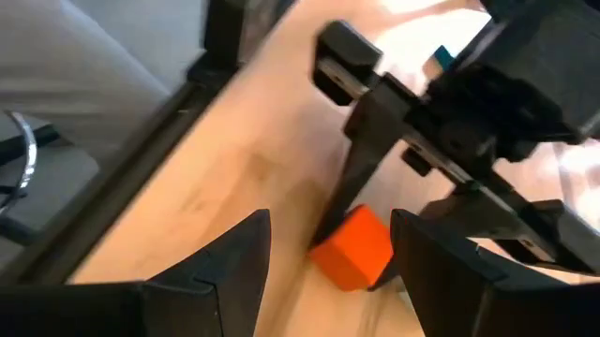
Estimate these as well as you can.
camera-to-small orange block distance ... 14.7 cm
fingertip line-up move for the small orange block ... 1.1 cm to the right; 3.6 cm down
